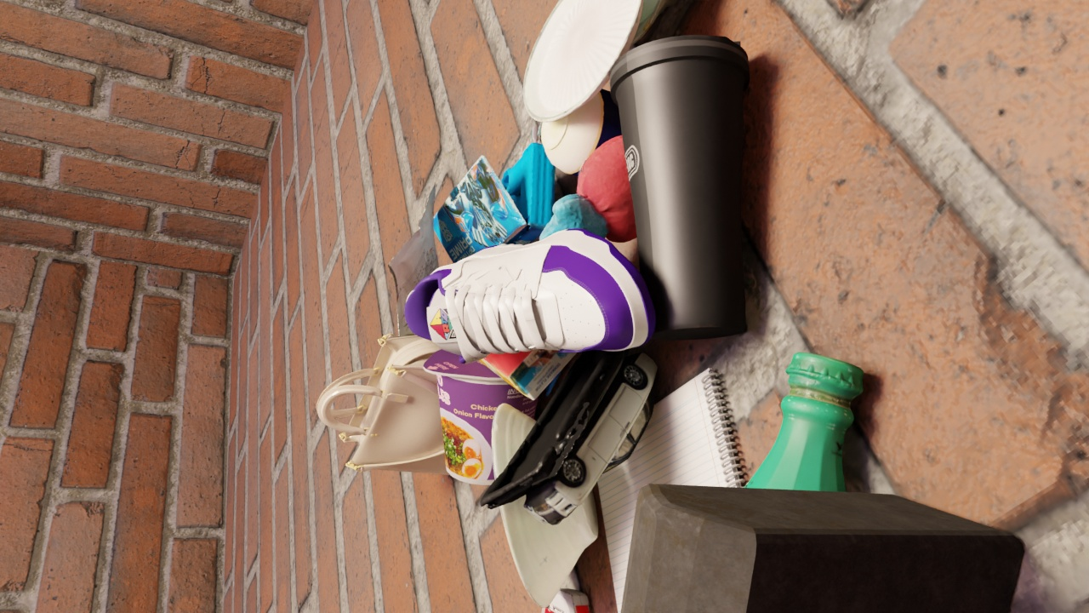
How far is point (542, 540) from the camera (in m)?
0.653
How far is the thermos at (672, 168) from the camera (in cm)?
58.7
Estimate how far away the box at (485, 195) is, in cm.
87.9
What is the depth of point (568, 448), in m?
0.583
